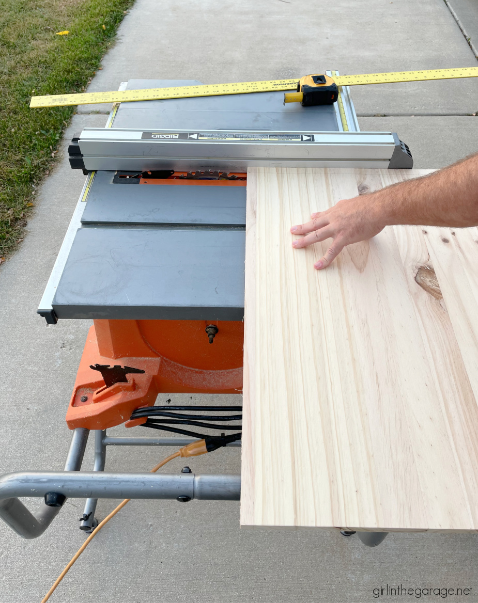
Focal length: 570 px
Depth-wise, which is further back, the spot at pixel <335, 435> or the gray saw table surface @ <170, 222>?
gray saw table surface @ <170, 222>
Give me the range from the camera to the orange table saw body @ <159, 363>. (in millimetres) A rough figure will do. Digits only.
1147
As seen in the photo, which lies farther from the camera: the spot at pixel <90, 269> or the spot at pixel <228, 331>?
spot at pixel <228, 331>
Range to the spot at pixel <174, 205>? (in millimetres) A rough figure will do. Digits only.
1070
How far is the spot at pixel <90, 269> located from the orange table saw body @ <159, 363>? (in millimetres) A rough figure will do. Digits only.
263
